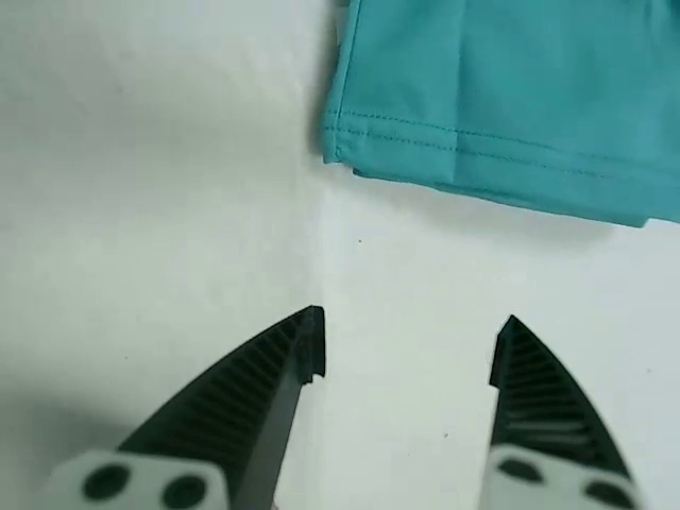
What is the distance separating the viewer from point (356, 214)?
8.14 inches

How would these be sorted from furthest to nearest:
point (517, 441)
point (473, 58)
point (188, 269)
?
point (188, 269) → point (473, 58) → point (517, 441)

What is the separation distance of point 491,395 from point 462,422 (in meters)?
0.02

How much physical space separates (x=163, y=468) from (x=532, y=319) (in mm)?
188

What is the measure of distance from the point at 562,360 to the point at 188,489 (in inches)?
7.97

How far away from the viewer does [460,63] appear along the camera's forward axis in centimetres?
17.6

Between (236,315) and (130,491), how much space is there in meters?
0.15

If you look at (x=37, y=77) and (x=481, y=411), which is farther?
(x=481, y=411)

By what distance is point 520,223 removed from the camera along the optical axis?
0.21 m

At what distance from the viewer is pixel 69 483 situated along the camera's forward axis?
7.2 cm

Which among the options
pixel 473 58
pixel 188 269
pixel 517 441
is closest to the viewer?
pixel 517 441

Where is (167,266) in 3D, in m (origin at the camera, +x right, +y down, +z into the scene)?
(-0.079, 0.005, 0.208)

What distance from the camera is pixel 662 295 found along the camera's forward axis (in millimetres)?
225

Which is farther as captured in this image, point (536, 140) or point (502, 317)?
point (502, 317)

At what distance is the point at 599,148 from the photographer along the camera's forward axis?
17.8 centimetres

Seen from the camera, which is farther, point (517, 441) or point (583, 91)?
point (583, 91)

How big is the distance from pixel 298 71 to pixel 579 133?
0.11m

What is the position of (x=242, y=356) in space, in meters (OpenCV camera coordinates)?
(-0.024, 0.023, 0.109)

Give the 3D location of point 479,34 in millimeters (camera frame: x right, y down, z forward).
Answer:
(47, -80, 175)

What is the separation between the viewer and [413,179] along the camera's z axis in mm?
185

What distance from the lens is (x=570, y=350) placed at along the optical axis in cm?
23.0

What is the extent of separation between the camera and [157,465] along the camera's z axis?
76 millimetres

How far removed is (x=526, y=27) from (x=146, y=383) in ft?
0.71
